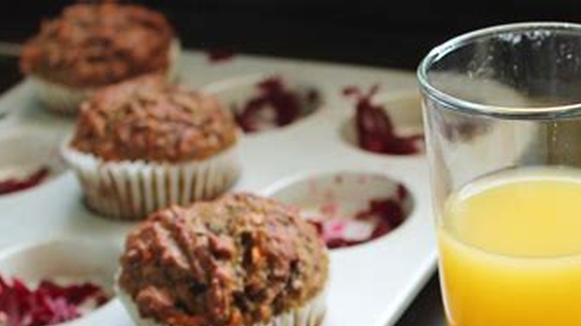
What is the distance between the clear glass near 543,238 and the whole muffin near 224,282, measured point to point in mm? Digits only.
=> 116
